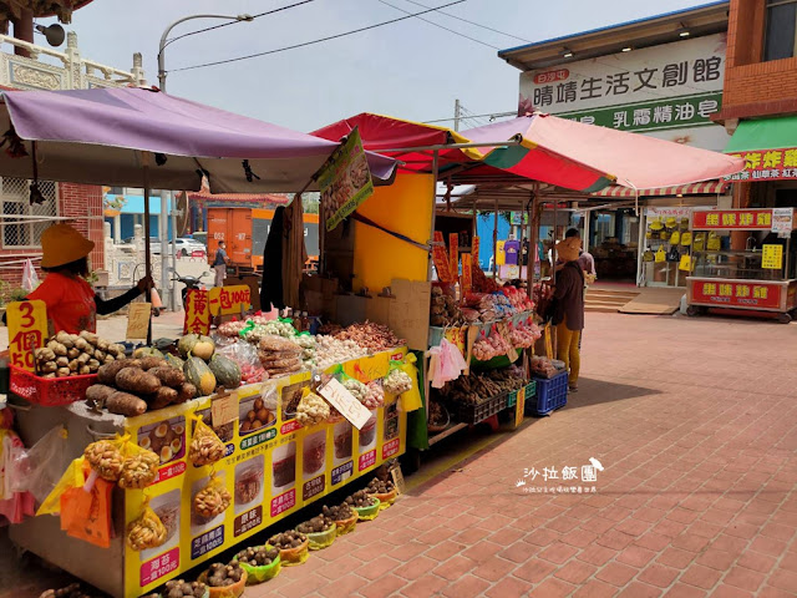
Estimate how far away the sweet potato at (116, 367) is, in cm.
311.3
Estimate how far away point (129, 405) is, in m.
2.879
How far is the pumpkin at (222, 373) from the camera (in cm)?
344.1
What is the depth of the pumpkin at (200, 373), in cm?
330.1
